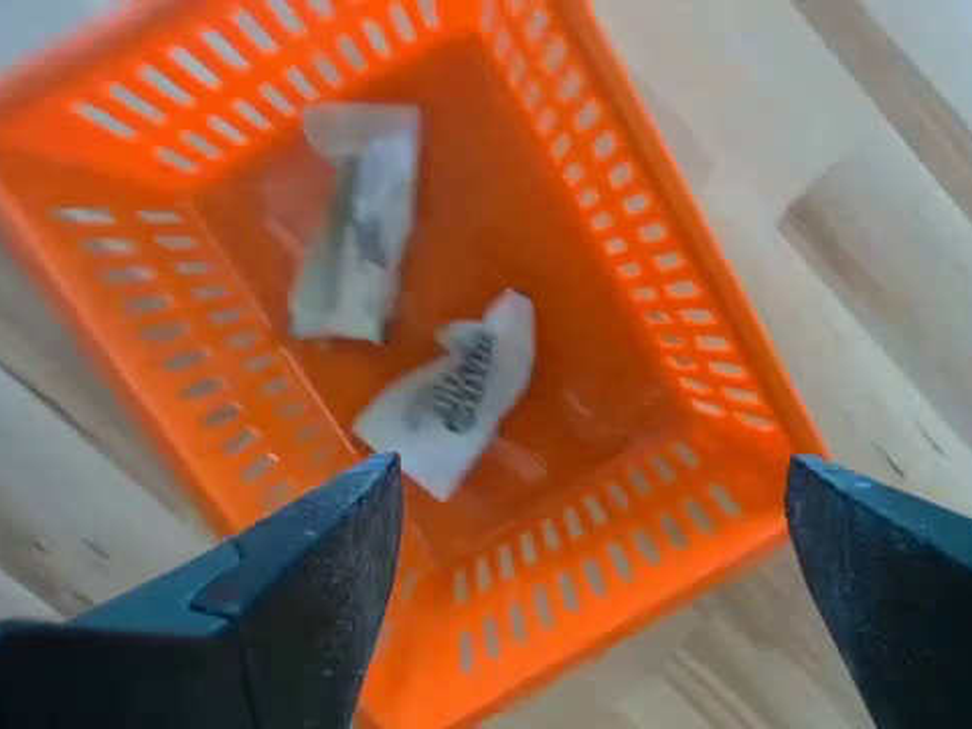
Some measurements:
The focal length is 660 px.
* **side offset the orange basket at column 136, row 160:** 10.0 centimetres left
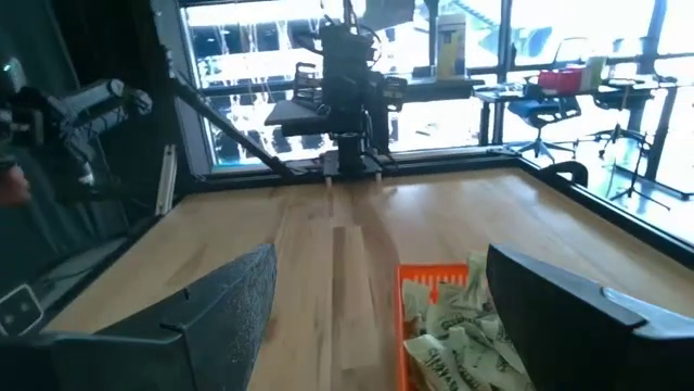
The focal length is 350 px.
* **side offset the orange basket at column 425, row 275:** 6.1 centimetres right
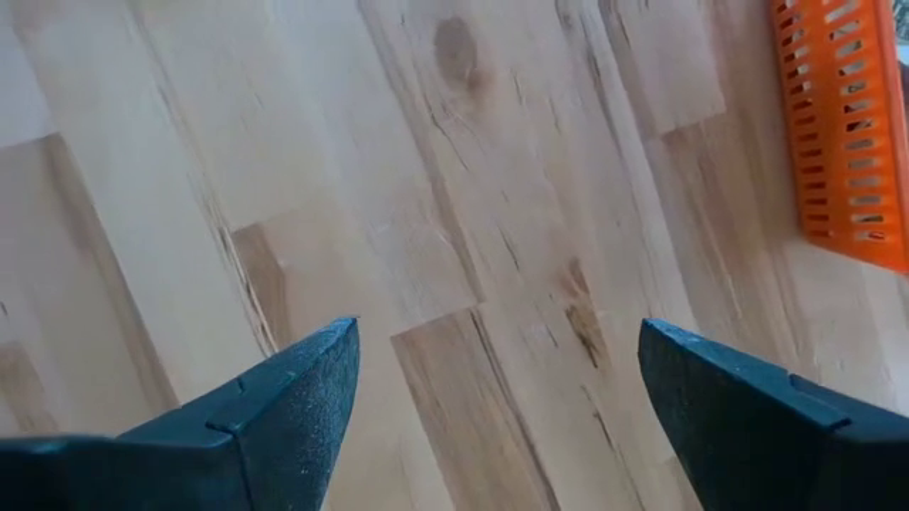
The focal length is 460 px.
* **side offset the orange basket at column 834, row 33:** 13.2 centimetres right
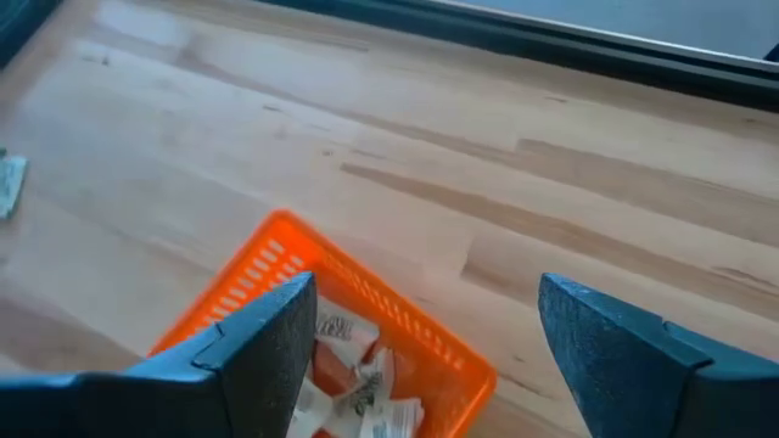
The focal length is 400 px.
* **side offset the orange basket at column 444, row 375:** 2.0 centimetres right
